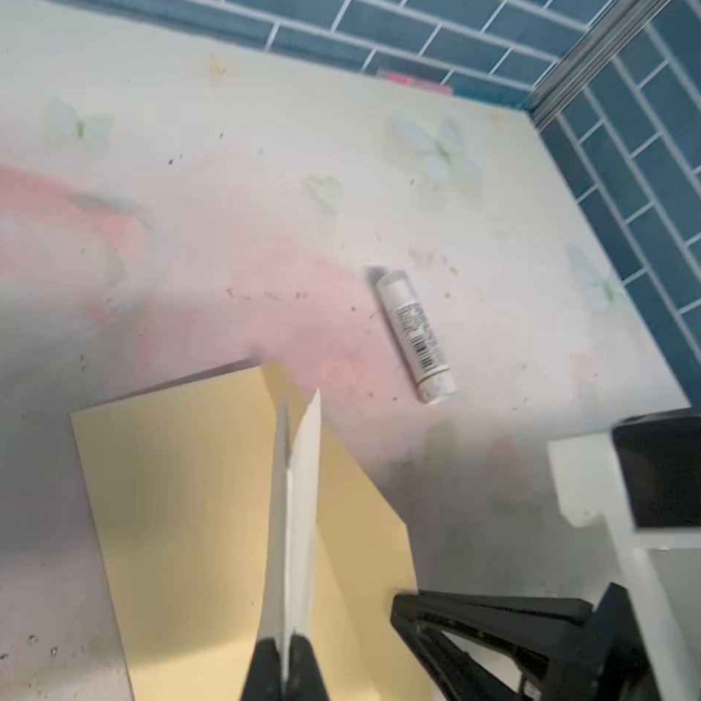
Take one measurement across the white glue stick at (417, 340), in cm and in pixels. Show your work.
Physical span ≈ 10.0 cm
Edge pixels: (390, 272), (441, 399)
Apparent span = √((441 − 390)² + (399 − 272)²) = 137 px
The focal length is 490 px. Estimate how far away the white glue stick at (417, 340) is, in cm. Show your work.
Depth = focal length × physical span / apparent span = 490 × 10.0 / 137 = 35.8 cm
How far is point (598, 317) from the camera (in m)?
0.536
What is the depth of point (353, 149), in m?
0.467
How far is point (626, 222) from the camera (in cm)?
63.5
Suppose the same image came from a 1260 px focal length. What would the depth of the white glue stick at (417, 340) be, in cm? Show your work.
Depth = focal length × physical span / apparent span = 1260 × 10.0 / 137 = 92.0 cm
